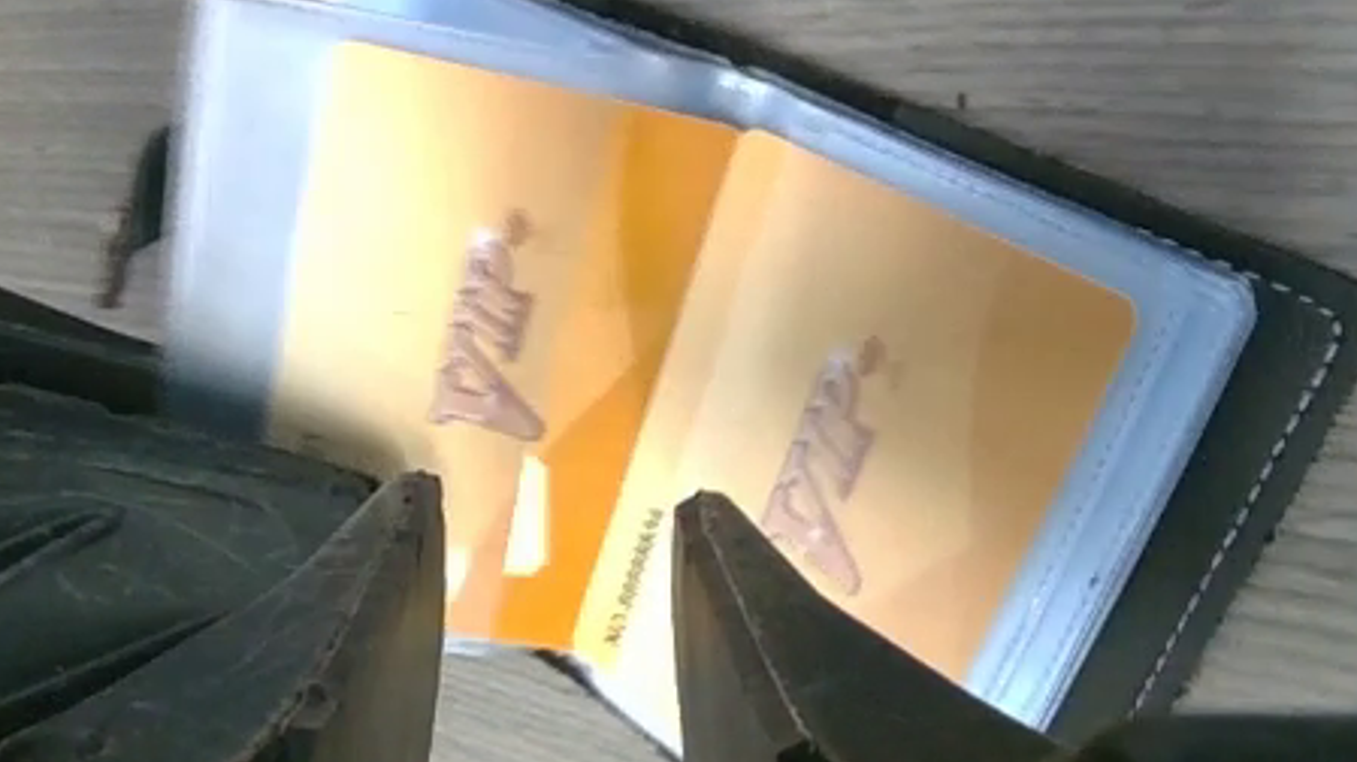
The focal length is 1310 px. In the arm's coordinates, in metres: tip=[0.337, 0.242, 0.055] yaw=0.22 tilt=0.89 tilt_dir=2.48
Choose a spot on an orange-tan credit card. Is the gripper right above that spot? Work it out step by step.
Orange-tan credit card: at (899, 449)
Where the gripper would land: (735, 434)
Error right in the image ≈ 0.024 m
Error up in the image ≈ 0.003 m
Image right, in the arm's axes = (cos(yaw), sin(yaw)) = (cos(0.22), sin(0.22)) = (0.976, 0.218)
Image up, in the arm's axes = (-sin(yaw), cos(yaw)) = (-0.218, 0.976)
Move = error right * image right + error up * image up = 0.024 * (0.976, 0.218) + 0.003 * (-0.218, 0.976) = (0.023, 0.008) m
New position = tip + move = (0.337, 0.242) + (0.023, 0.008) = (0.360, 0.250) m
Length of the move = sqrt(0.023^2 + 0.008^2) = 0.024 m
Lined up (within 0.02 m)? 0.024 >= 0.02, so no
